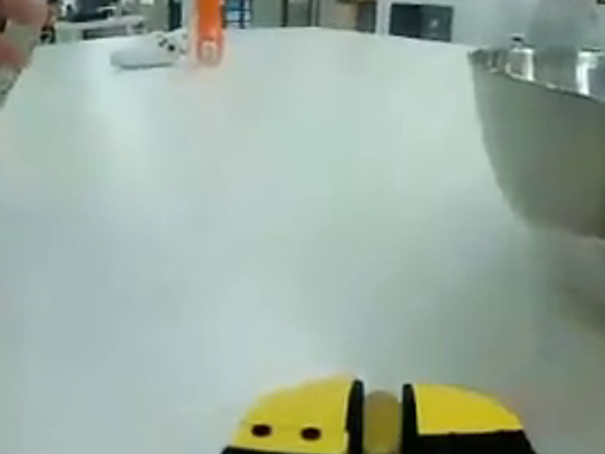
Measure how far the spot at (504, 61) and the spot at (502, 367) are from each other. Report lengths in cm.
13.0

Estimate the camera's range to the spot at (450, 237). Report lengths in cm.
22.1

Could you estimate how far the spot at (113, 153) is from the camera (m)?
0.339

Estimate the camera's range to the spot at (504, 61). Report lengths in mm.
185

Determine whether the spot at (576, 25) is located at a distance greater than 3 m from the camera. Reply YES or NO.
NO

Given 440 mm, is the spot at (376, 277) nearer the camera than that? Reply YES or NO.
YES

